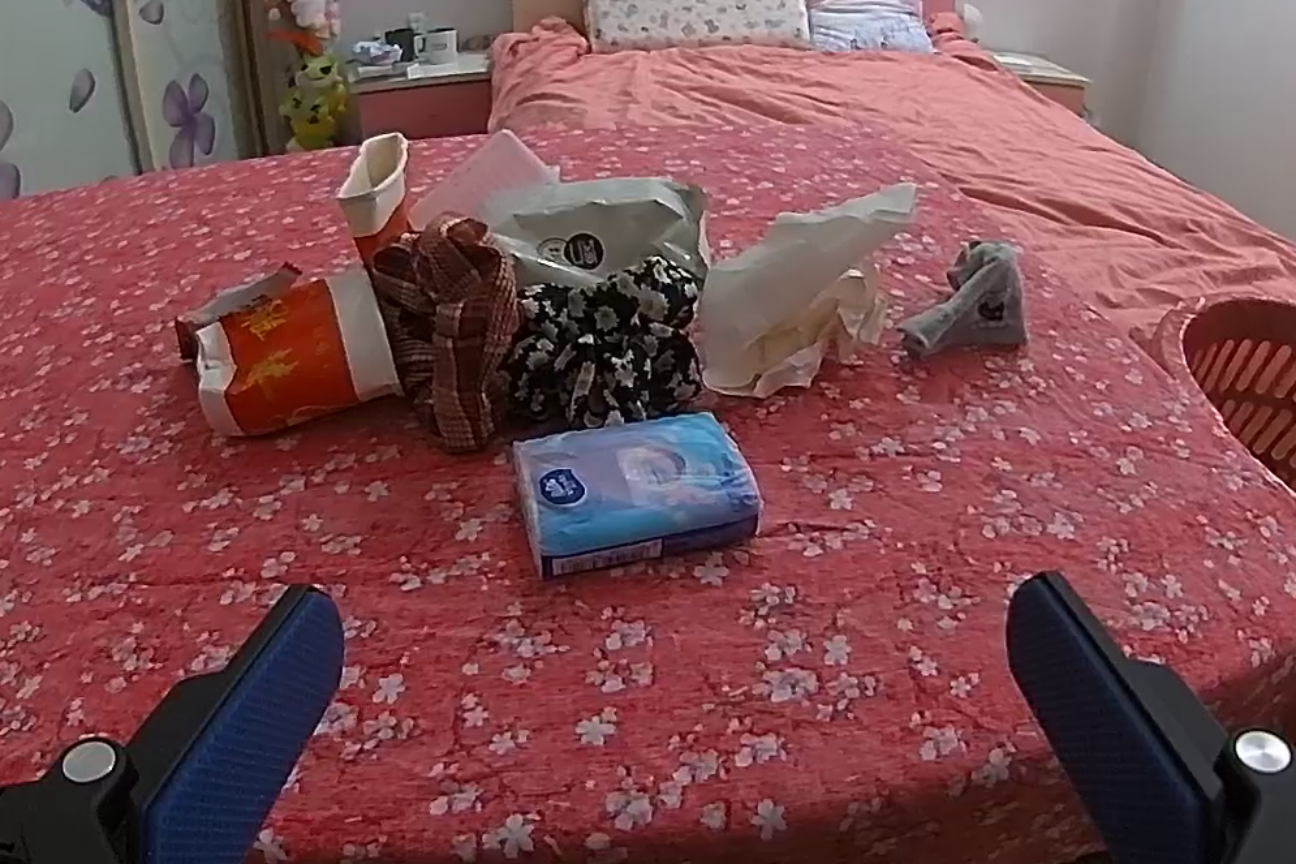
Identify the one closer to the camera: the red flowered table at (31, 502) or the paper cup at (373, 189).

the red flowered table

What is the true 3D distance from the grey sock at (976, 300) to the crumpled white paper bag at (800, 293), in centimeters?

approximately 10.2 cm

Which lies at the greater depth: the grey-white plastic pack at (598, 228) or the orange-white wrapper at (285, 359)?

the grey-white plastic pack

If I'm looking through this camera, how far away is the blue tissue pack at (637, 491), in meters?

approximately 0.250 m

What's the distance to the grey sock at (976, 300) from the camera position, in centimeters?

approximately 35.9 cm

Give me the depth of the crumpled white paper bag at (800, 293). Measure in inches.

approximately 12.3 in

